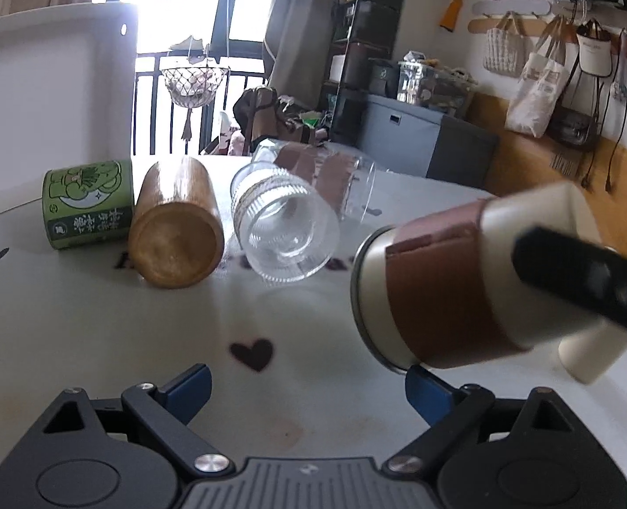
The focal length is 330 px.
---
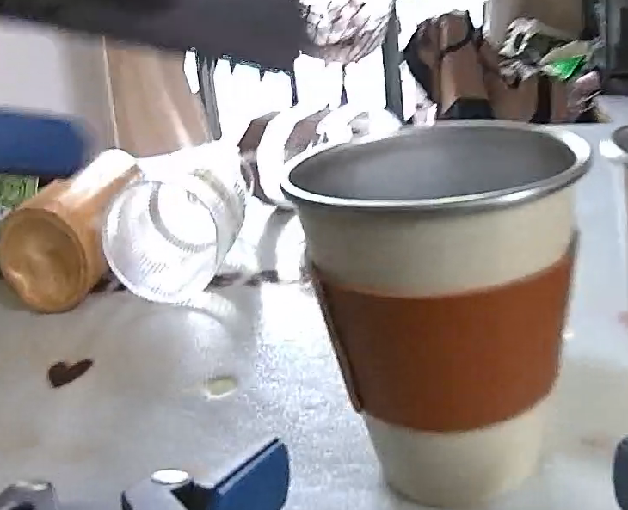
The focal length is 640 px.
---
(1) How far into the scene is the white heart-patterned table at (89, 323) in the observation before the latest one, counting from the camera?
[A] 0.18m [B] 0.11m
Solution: A
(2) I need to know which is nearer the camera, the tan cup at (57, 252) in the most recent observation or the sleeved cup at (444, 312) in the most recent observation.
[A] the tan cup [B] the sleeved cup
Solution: B
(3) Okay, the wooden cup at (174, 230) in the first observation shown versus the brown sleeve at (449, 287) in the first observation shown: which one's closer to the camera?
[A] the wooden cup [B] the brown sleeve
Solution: B
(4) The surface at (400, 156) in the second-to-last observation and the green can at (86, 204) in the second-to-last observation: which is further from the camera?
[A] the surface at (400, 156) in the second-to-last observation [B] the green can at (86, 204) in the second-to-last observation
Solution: A
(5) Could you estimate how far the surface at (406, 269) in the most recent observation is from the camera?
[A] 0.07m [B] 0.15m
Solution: B
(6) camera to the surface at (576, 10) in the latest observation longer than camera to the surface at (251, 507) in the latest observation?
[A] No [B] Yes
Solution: B
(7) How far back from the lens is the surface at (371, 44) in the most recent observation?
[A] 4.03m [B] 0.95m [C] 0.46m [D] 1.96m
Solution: D
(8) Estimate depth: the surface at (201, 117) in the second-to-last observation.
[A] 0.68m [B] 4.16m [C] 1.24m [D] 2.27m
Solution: D
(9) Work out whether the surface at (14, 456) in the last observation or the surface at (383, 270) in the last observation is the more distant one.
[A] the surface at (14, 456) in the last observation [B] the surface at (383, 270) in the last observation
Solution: A
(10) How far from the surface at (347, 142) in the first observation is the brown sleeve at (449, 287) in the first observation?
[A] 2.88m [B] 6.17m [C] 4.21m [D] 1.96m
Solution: D
